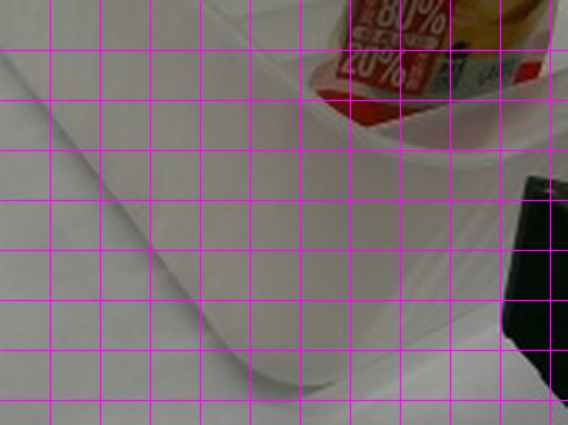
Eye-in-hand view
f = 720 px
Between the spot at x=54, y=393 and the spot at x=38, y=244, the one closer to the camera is the spot at x=54, y=393.
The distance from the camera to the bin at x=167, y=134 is 19.0 cm.
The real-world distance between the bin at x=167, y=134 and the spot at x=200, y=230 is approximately 2.7 cm.
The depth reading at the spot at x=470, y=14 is 20.2 cm.
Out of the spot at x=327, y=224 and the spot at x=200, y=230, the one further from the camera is the spot at x=200, y=230.
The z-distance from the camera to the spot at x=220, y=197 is 18.0 cm.
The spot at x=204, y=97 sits 17.0 cm from the camera.
